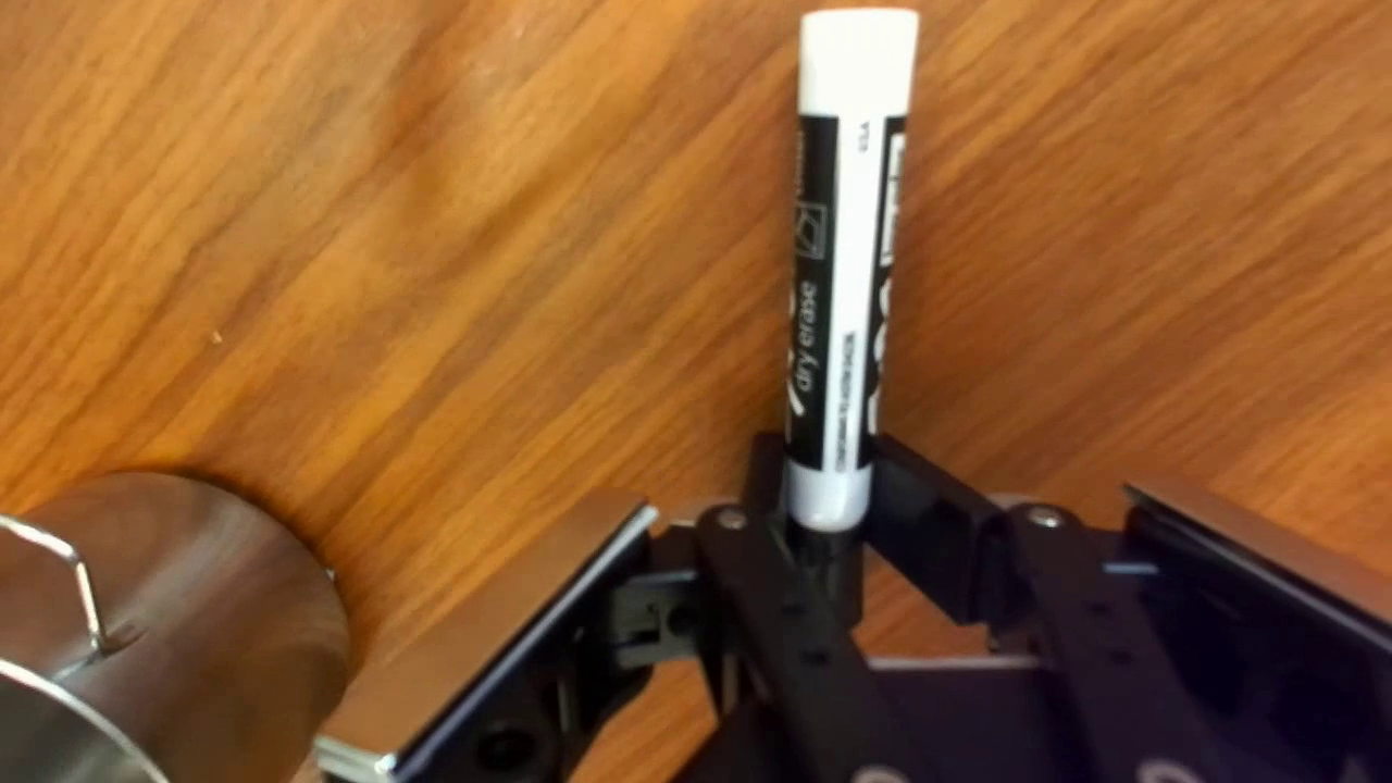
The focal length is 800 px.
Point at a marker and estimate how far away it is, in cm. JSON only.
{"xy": [857, 39], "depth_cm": 12.1}
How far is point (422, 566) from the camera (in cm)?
20.7
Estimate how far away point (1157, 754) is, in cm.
7.1
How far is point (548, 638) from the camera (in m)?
0.099
